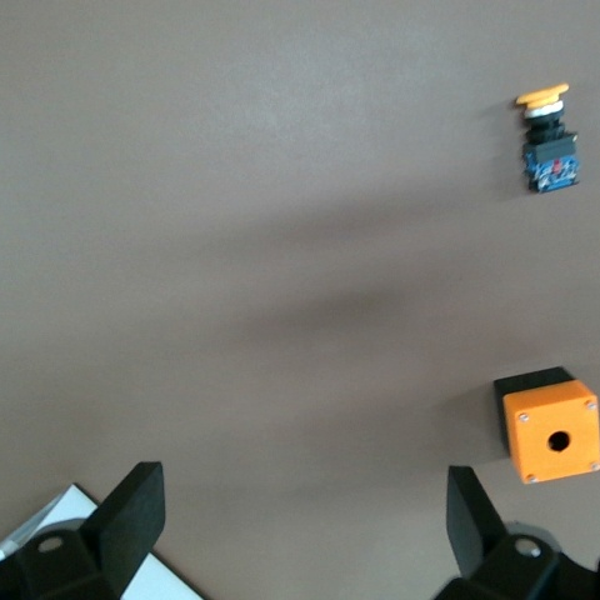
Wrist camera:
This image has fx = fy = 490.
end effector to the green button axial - No green button in this image
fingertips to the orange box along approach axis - 25.3 centimetres
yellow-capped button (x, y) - <548, 139>
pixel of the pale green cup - Pale green cup not found
